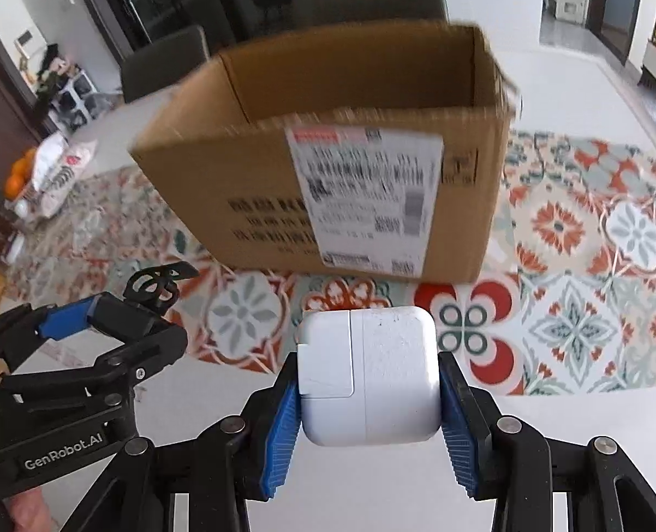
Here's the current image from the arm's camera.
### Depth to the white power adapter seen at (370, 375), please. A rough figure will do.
about 4 in

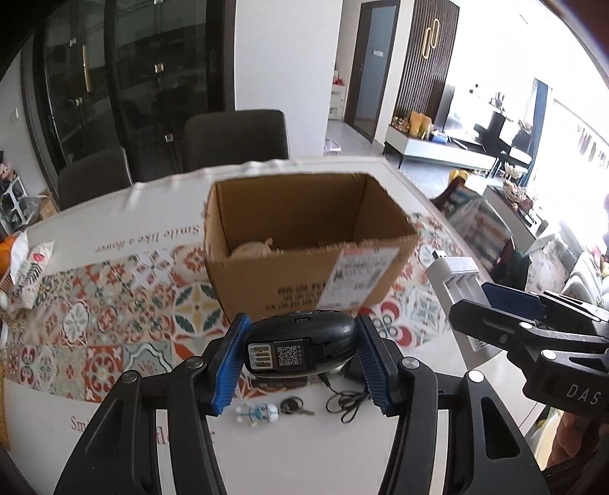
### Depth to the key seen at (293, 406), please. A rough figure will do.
about 10 in

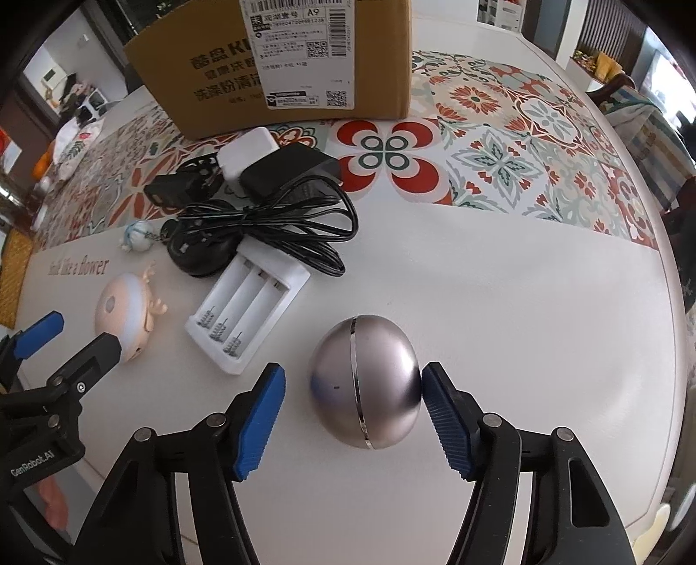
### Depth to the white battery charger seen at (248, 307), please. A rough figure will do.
about 6 in

